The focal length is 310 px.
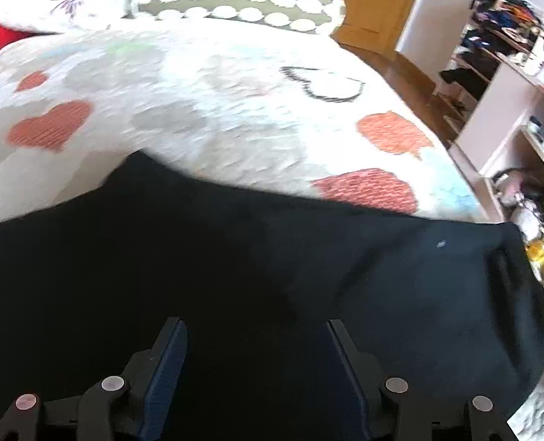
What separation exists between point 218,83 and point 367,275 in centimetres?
26.1

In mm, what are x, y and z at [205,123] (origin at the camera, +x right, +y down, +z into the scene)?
(-58, -88, 260)

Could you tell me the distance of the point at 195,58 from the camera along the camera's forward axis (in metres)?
0.346

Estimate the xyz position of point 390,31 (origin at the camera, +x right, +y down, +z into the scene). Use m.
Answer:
(1.165, -1.876, 2.431)

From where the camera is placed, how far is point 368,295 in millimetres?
165

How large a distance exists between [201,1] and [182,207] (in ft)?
1.655

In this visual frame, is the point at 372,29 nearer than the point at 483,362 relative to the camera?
No

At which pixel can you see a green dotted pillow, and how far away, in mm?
(237, 7), 477 mm

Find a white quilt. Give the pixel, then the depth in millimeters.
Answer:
(207, 92), 301 millimeters

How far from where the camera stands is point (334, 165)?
24.9 centimetres

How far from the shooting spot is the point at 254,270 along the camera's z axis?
0.515 ft

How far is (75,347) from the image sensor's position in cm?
10.7

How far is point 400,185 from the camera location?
254 millimetres

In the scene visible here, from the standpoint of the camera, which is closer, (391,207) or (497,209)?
(391,207)

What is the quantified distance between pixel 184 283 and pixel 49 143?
0.194 meters

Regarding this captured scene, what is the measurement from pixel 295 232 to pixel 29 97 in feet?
1.105

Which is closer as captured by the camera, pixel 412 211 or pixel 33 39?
pixel 412 211

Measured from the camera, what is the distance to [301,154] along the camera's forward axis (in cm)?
24.8

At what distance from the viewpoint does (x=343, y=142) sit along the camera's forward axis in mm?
270
